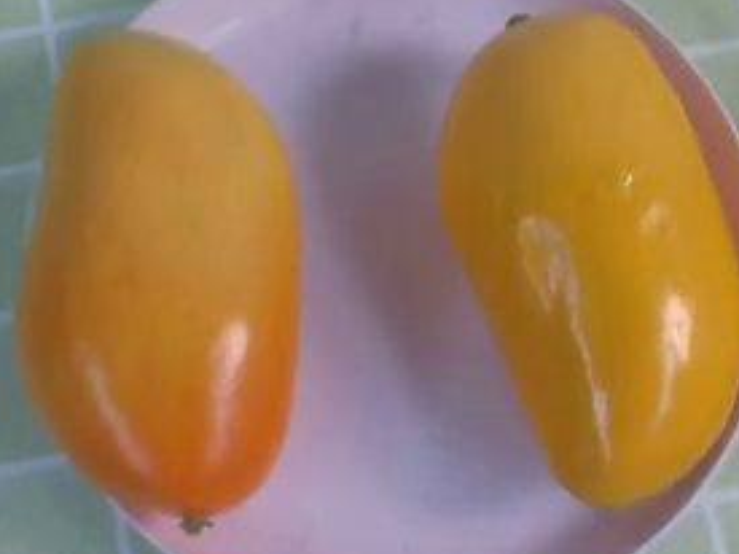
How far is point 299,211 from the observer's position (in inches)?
16.80

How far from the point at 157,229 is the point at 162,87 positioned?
3.8cm

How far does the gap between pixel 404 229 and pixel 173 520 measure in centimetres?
9.6

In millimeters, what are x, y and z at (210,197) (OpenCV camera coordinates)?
(-36, -18, 369)

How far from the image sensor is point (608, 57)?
38.3cm

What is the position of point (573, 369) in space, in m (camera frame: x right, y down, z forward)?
(0.046, 0.021, 0.367)

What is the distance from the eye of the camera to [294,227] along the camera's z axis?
38.8 centimetres

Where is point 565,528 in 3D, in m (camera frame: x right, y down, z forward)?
(0.048, 0.061, 0.403)

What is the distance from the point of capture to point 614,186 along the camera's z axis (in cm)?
36.9

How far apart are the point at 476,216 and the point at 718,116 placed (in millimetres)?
79

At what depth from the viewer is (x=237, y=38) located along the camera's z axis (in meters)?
0.436

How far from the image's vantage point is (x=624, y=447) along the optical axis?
36.5 cm

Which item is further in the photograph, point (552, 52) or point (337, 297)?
point (337, 297)

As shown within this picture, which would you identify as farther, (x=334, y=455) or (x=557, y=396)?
(x=334, y=455)

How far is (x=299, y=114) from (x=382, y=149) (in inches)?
0.97

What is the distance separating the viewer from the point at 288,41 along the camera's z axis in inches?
17.27

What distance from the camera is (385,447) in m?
0.409

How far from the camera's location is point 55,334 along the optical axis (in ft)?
1.188

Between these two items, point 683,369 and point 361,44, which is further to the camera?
point 361,44

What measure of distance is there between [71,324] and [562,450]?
11.5 cm
